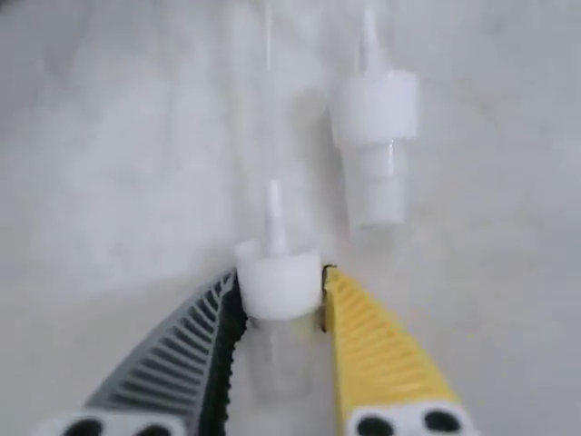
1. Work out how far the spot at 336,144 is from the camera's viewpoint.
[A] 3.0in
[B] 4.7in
B
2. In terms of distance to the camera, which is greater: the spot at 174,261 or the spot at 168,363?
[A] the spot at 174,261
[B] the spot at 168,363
A
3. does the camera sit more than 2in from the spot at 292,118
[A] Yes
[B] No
A
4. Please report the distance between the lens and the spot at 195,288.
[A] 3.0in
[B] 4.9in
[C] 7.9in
B
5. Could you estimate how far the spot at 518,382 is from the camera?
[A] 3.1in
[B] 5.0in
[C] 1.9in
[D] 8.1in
B
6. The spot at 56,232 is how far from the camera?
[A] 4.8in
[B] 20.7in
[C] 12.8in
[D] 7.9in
A
